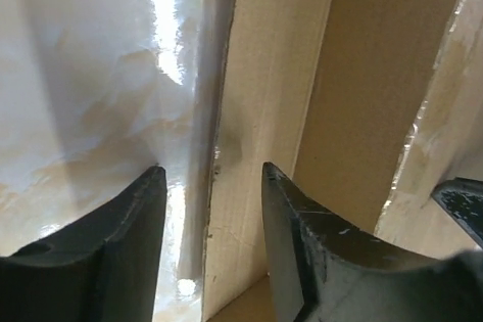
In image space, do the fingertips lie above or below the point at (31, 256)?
above

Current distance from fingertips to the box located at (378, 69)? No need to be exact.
7 centimetres

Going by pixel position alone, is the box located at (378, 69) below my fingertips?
no

